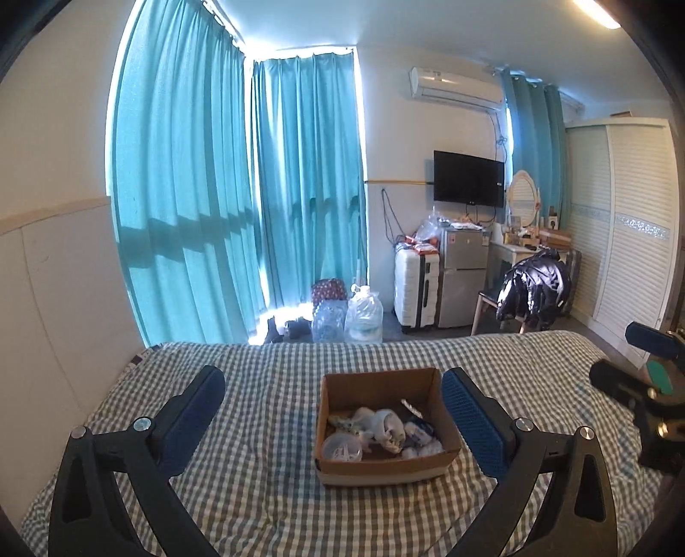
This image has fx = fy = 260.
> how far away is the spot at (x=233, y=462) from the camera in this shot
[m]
0.37
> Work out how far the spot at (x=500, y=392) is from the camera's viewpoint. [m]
0.47
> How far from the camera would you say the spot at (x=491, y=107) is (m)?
1.59
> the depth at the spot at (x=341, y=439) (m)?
0.36
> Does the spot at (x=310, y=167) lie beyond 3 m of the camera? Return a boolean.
False
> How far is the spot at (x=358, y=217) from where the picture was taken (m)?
2.20
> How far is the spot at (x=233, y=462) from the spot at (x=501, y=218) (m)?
2.56
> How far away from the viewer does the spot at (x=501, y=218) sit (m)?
1.99
